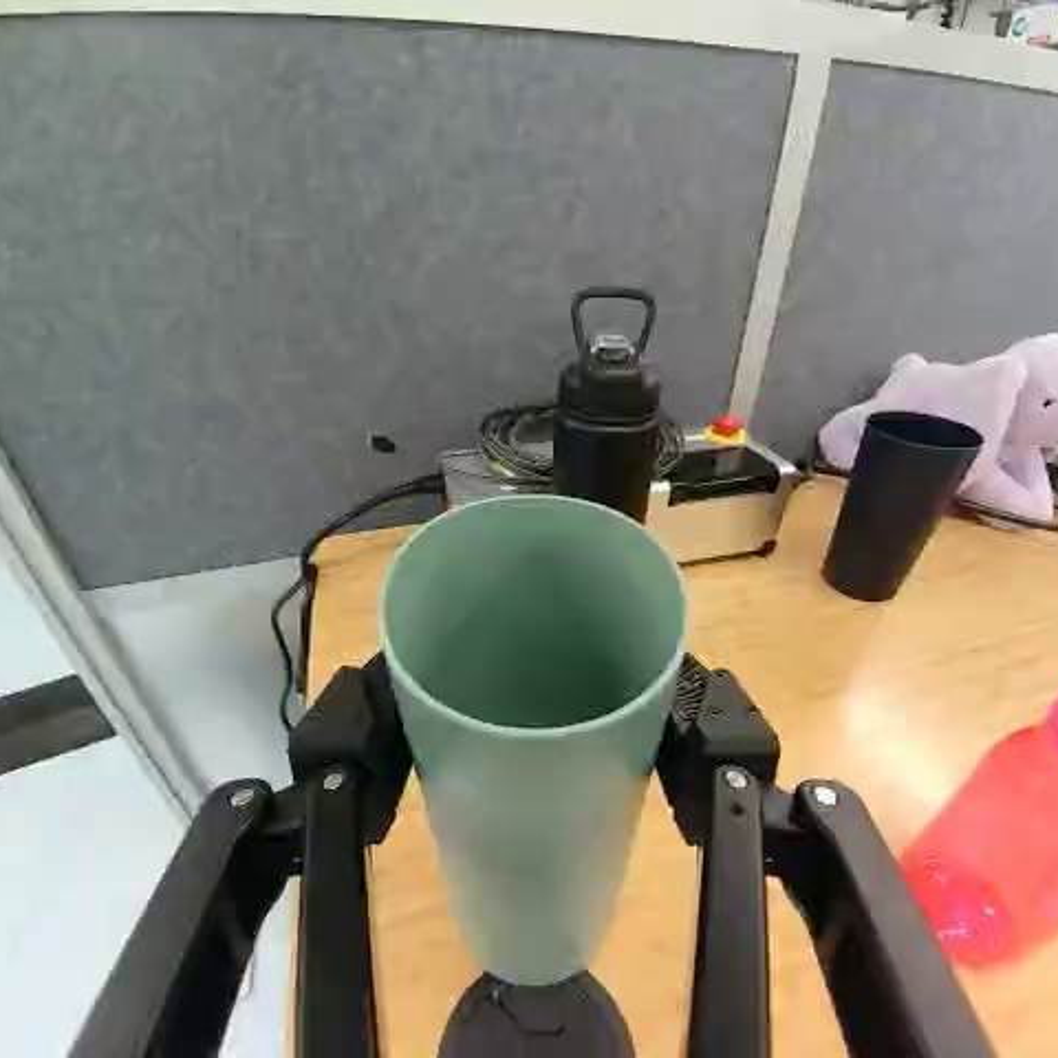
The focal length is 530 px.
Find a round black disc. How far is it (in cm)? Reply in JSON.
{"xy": [538, 1026], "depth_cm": 25.0}
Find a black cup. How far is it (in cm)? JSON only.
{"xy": [898, 501], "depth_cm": 45.6}
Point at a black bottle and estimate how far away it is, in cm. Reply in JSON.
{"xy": [607, 430], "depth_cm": 34.3}
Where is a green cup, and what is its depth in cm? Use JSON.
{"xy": [538, 849], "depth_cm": 12.6}
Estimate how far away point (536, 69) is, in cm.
47.4
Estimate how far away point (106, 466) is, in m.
0.543
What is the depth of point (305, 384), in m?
0.561
